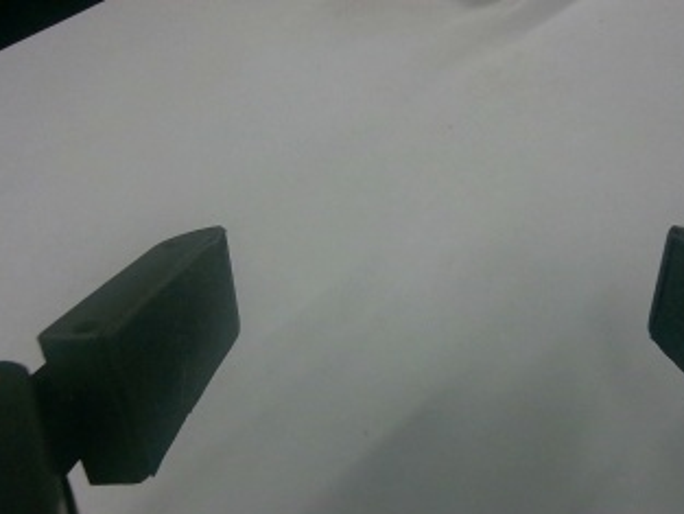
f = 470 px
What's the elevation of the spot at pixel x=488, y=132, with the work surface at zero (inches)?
Its height is 0.0 in.
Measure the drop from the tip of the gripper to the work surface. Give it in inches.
I'd estimate 1.0 in.
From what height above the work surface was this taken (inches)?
The camera is at 4.7 in.
